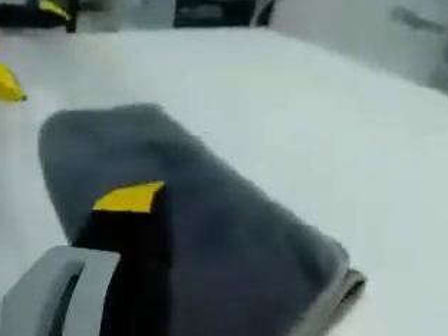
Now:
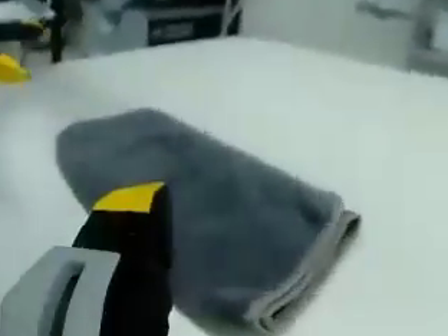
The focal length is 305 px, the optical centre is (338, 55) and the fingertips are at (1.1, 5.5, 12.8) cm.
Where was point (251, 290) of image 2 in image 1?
out of view
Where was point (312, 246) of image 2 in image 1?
[306, 310]
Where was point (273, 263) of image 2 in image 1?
[262, 328]
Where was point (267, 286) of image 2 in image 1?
out of view
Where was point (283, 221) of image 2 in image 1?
[280, 271]
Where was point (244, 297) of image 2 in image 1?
out of view
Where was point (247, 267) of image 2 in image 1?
[232, 329]
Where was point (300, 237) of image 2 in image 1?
[297, 294]
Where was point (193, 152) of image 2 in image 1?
[191, 169]
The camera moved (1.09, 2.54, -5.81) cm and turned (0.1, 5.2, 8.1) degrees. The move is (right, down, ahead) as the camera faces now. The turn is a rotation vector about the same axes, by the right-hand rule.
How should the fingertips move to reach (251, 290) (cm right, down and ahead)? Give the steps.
Match in image 1: out of view, so can't triangulate
Estimated depth ≈ 15.7 cm
Right of the camera ≈ -6.0 cm
Down from the camera ≈ 16.1 cm
From the fingertips = (right, down, depth) - fingertips = (-6.0, 16.1, 15.7) - (1.1, 5.5, 12.8) = (-7.1, 10.6, 2.9) cm
Is that point where the fingertips would close? no
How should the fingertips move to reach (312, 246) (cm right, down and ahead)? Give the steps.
Match in image 1: (306, 310)
Lens distortion: too large to triangulate
Estimated depth ≈ 21.4 cm
Right of the camera ≈ -2.1 cm
Down from the camera ≈ 15.6 cm
From the fingertips = (right, down, depth) - fingertips = (-2.1, 15.6, 21.4) - (1.1, 5.5, 12.8) = (-3.2, 10.1, 8.6) cm
Is that point where the fingertips would close? no
